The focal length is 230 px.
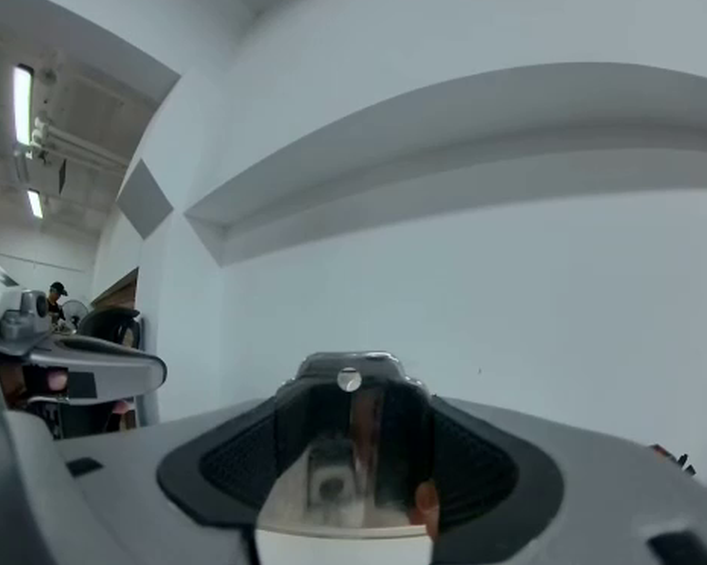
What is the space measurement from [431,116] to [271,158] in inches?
13.43

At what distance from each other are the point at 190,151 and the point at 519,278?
1.027m

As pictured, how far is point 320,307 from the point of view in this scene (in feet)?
1.710

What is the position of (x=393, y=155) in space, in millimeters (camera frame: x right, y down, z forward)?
(88, -281, 470)

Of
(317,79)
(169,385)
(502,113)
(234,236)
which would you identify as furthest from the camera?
(234,236)

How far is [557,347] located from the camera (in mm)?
298

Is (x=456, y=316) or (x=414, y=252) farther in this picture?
(x=414, y=252)

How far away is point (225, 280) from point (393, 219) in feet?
1.913

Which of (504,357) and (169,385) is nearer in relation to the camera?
(504,357)

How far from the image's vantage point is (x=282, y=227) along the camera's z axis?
62.3 cm

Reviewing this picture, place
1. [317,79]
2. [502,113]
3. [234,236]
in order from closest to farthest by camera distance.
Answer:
[502,113] < [317,79] < [234,236]

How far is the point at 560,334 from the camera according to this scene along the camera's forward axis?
0.298 meters

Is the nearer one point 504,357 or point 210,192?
point 504,357

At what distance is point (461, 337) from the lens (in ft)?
1.232

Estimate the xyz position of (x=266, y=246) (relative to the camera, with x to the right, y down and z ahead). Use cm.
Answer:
(-25.2, -10.5, 64.0)

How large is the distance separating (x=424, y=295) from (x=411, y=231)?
0.430ft

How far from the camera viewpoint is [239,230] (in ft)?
2.369

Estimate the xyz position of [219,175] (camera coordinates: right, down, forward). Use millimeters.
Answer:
(-365, -296, 545)

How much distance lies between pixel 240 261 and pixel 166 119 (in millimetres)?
598

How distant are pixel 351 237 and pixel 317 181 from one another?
0.624 feet

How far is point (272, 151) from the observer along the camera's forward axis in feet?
1.454

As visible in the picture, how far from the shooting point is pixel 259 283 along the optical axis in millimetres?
632

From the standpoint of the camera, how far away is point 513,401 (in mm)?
316
